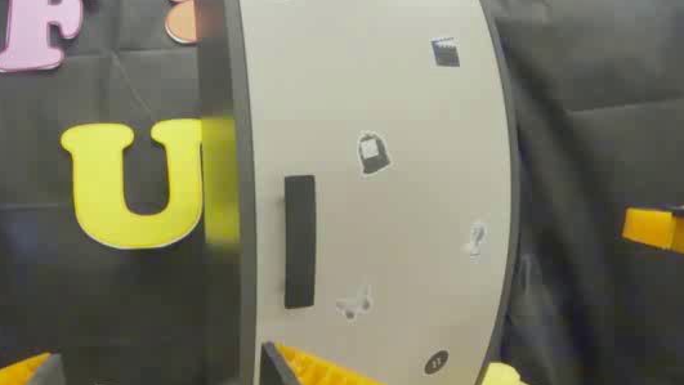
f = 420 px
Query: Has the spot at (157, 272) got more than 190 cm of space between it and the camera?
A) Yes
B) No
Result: B) No
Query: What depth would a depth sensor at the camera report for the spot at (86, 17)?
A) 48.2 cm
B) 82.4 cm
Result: B) 82.4 cm
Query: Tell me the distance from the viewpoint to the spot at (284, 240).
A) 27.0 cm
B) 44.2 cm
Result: B) 44.2 cm
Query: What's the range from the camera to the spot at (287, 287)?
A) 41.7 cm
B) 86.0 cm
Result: A) 41.7 cm
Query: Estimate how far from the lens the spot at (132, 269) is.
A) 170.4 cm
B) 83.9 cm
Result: B) 83.9 cm
